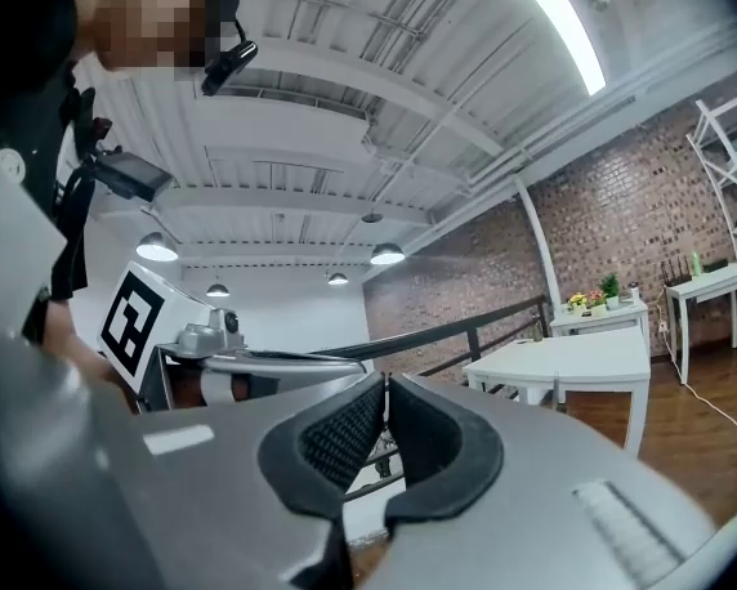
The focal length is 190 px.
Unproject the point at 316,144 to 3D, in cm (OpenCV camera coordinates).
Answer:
(-54.9, -147.9, 160.7)

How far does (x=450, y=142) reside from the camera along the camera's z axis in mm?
1973

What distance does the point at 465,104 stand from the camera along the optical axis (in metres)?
1.409

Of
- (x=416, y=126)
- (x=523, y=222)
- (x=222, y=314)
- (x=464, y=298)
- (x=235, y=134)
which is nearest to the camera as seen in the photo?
(x=222, y=314)

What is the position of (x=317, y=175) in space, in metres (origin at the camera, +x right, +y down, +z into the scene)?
(-0.781, -1.746, 2.556)

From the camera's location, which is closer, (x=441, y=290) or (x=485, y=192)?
(x=485, y=192)

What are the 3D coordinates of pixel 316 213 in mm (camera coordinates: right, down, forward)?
(-887, -1351, 3048)

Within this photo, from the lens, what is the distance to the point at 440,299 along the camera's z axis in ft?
13.245

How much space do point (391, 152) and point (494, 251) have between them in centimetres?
224.4

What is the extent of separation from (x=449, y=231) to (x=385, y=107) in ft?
8.768

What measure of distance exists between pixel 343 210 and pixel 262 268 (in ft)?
10.929

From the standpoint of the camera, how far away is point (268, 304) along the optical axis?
517.3 centimetres

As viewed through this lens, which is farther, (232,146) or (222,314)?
(232,146)

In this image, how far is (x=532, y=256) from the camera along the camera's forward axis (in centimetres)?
219.8

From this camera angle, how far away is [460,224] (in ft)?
10.998

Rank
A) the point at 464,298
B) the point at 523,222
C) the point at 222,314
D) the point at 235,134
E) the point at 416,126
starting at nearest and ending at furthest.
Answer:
the point at 222,314 → the point at 235,134 → the point at 416,126 → the point at 523,222 → the point at 464,298

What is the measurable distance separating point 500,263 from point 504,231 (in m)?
0.528

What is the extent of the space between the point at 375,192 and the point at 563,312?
128.27 inches

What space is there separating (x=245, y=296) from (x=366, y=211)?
4.025m

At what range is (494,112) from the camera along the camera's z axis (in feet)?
4.698

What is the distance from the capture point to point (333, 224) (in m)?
3.910

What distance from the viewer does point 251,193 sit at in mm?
2586

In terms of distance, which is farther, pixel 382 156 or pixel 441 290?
pixel 441 290
